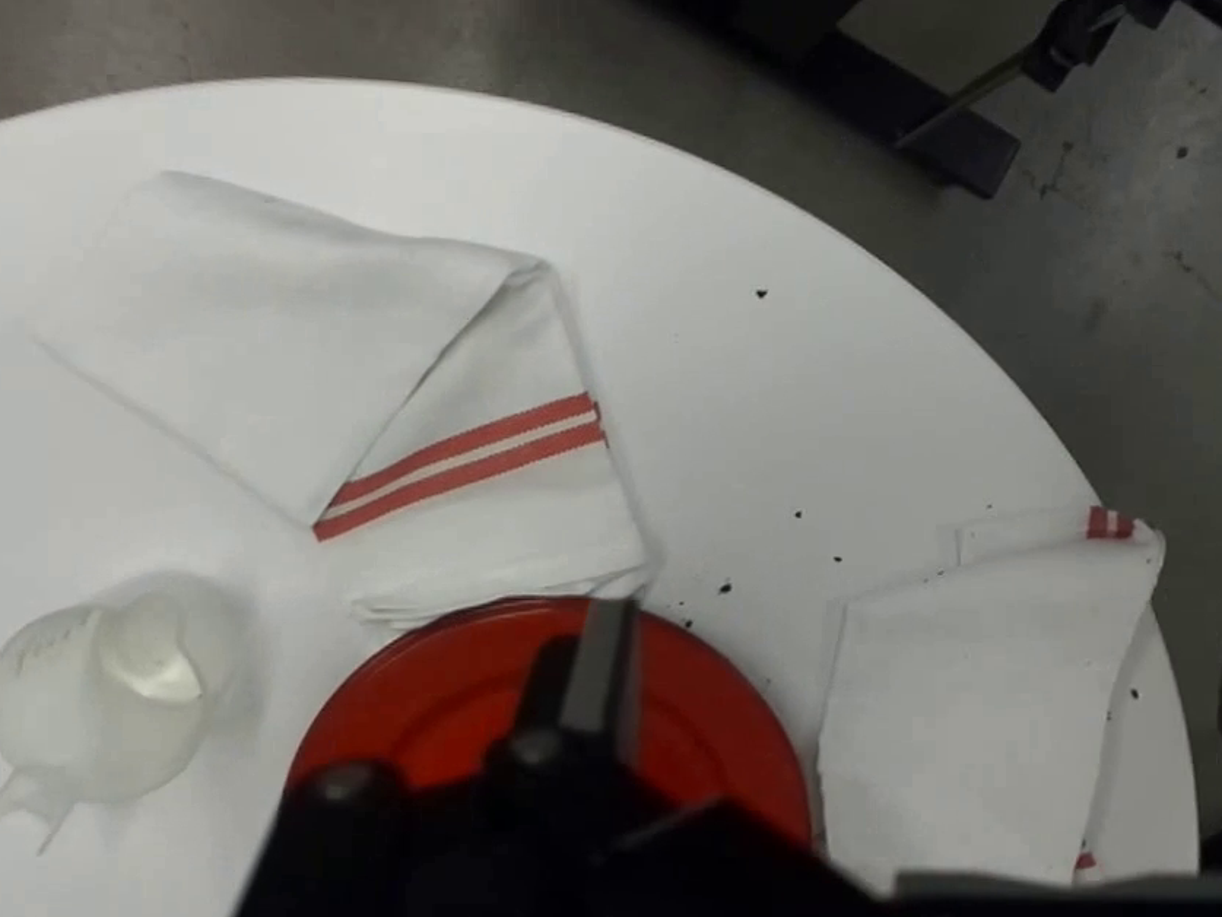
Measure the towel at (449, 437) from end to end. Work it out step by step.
Physical size ~ 27.8 cm
Edges: (149, 181), (628, 590)
Size in the image = sqrt((628 - 149)**2 + (590 - 181)**2) = 630 px
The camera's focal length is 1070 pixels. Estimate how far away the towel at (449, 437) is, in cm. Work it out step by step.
Depth = focal length * physical size / size in the image = 1070 * 27.8 / 630 = 47.2 cm
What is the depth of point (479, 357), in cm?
49.3
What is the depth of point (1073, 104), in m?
1.260
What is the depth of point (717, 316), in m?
0.512
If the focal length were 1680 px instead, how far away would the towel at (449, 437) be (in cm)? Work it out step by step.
Depth = focal length * physical size / size in the image = 1680 * 27.8 / 630 = 74.1 cm
